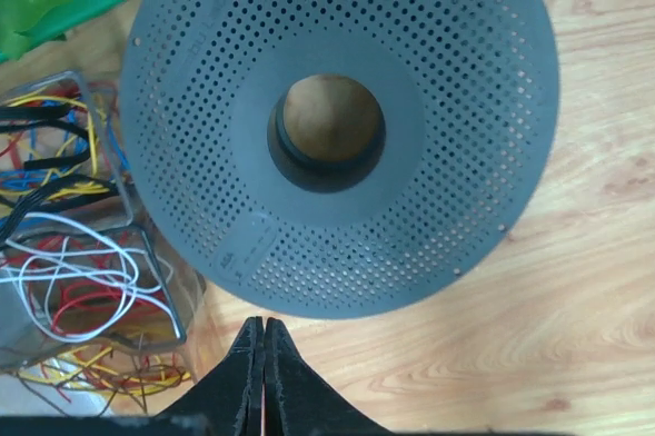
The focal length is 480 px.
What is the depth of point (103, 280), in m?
0.31
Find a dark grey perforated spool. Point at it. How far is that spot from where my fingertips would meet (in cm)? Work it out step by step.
Where the fingertips would meet: pixel (264, 327), depth ≈ 14.9 cm
Dark grey perforated spool: pixel (347, 253), depth ≈ 24.6 cm
Ahead = object depth - fingertip depth = 24.6 - 14.9 = 9.7 cm
Right of the fingertips ≈ 4.2 cm
Down from the fingertips ≈ -2.7 cm
Straight-line distance = √(ahead² + right² + down²) = √(9.7² + 4.2² + (-2.7)²) = 10.9 cm
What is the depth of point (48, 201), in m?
0.29
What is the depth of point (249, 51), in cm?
21.0
